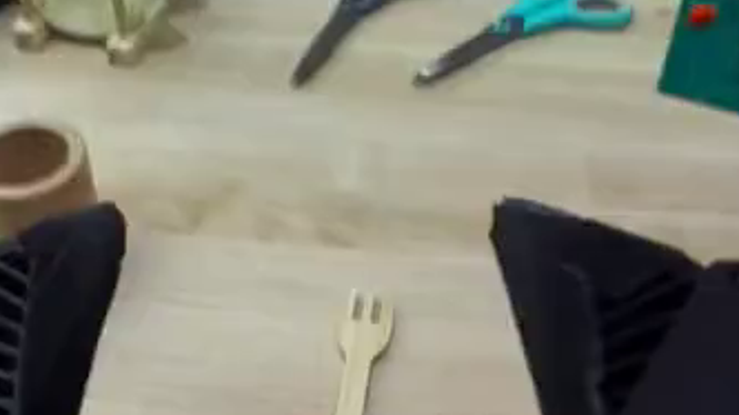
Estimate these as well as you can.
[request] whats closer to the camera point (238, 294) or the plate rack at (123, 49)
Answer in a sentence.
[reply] Pretty sure it's point (238, 294).
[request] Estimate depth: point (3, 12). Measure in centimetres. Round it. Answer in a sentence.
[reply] I'd say 56 centimeters.
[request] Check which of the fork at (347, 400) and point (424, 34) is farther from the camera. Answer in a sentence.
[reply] Point (424, 34) lies farther out.
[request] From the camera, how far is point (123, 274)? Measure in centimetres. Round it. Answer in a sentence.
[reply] It's roughly 40 centimeters from the lens.
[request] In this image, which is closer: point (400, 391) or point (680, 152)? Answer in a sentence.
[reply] Point (400, 391) is nearer.
